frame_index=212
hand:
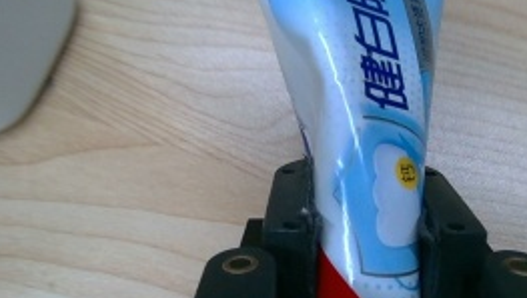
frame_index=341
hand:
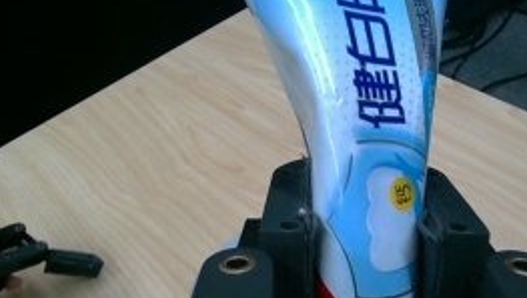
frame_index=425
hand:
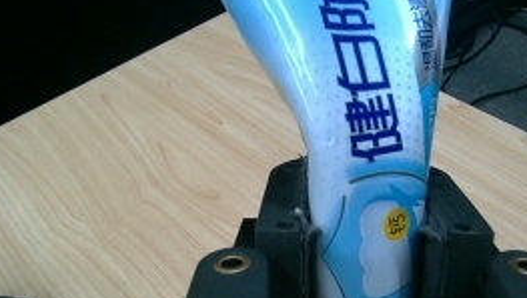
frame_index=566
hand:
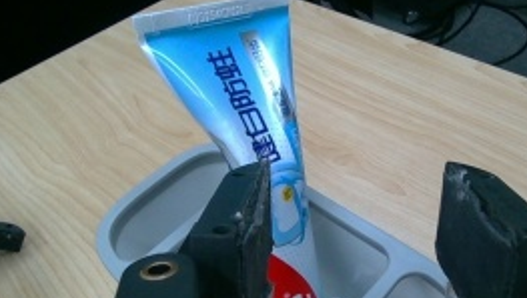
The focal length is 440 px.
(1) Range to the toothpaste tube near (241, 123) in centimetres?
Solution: 14.7
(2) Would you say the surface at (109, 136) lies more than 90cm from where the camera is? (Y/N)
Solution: N.
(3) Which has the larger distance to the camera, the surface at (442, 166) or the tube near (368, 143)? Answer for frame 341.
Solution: surface at (442, 166)
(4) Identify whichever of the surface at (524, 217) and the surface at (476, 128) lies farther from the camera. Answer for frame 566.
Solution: surface at (476, 128)
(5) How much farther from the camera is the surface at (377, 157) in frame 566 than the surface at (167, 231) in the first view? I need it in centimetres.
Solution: 19.5
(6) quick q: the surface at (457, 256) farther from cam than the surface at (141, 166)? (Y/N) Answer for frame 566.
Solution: N.
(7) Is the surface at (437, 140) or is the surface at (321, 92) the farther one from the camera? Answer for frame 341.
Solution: surface at (437, 140)
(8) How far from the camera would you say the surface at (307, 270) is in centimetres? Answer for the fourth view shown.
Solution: 15.8
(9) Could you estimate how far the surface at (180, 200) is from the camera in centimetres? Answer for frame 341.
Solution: 41.7
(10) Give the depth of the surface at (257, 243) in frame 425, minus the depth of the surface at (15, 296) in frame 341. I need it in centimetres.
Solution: -30.5
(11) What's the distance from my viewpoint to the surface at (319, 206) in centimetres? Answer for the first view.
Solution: 8.0
